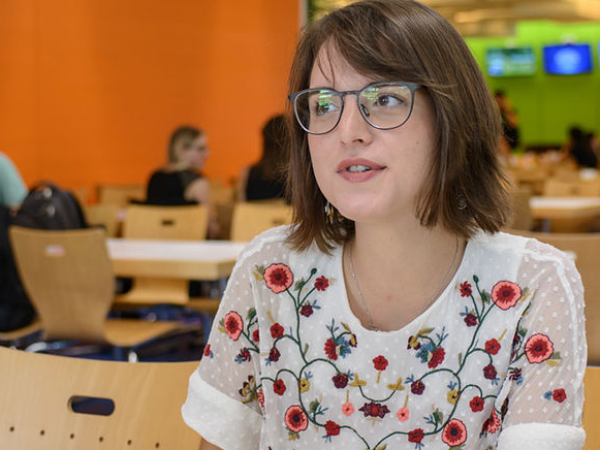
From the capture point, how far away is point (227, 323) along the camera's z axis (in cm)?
165

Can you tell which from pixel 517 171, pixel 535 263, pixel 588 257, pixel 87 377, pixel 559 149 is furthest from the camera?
pixel 559 149

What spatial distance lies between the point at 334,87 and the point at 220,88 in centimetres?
909

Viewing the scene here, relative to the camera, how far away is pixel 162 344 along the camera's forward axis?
16.1 feet

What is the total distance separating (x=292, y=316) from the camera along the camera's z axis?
63.9 inches

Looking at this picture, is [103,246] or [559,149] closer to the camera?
[103,246]

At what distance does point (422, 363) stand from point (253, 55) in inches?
382

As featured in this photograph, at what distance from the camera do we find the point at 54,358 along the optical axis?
6.23 feet

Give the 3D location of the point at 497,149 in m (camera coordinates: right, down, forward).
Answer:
(0.28, -0.11, 1.66)

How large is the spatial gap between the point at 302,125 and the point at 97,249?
2.54 m

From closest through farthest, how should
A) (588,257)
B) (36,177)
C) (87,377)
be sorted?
1. (87,377)
2. (588,257)
3. (36,177)

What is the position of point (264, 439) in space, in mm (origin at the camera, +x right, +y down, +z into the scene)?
(-51, 307, 1627)

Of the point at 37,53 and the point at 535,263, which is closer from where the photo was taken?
the point at 535,263

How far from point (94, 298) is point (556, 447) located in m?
2.97

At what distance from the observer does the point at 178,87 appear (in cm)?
999

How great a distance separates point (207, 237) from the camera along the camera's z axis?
6276mm

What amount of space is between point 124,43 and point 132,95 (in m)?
0.44

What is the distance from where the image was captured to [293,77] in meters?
1.68

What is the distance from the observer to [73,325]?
423cm

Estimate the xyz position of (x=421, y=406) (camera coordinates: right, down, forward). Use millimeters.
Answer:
(162, 241, 1524)

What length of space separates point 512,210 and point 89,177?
7565 mm

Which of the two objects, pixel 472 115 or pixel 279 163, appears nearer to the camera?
pixel 472 115

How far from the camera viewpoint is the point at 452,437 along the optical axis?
1.52 m
